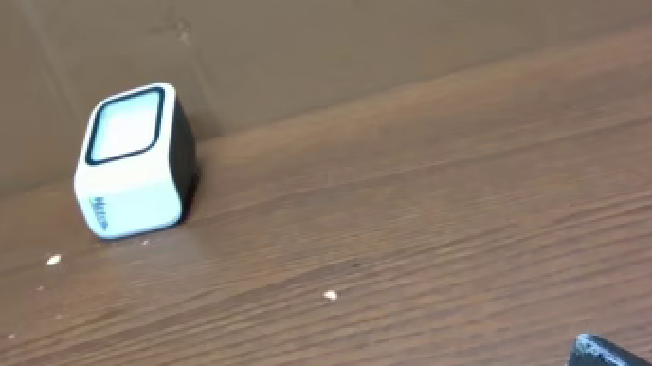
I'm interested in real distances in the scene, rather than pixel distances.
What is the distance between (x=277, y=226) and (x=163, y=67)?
0.248 metres

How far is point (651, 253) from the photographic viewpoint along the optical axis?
0.351m

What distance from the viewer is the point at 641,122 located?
45.6 cm

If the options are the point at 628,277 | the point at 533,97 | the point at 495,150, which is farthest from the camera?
the point at 533,97

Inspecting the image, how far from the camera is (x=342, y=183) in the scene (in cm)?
50.0

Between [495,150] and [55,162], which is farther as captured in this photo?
[55,162]

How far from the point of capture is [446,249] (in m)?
0.398

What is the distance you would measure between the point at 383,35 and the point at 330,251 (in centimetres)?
26.2

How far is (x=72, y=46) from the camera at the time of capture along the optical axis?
0.608m

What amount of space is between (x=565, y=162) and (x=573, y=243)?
87 millimetres

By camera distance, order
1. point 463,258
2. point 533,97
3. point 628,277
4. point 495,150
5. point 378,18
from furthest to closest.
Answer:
point 378,18 → point 533,97 → point 495,150 → point 463,258 → point 628,277

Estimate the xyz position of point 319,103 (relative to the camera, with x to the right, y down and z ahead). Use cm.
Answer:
(-0.8, -8.3, 63.7)

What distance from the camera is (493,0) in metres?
0.583

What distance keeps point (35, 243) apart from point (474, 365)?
0.430 m

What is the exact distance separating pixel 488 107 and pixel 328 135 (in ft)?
0.469

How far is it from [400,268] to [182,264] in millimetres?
170

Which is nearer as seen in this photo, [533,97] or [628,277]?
[628,277]

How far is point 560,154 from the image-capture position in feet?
1.477

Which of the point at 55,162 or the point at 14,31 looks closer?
the point at 14,31

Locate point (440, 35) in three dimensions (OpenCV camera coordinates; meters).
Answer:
(0.109, -0.143, 0.600)

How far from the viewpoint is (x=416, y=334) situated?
0.346 m

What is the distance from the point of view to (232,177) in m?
0.565

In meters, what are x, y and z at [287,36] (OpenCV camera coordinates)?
(-0.039, -0.145, 0.602)
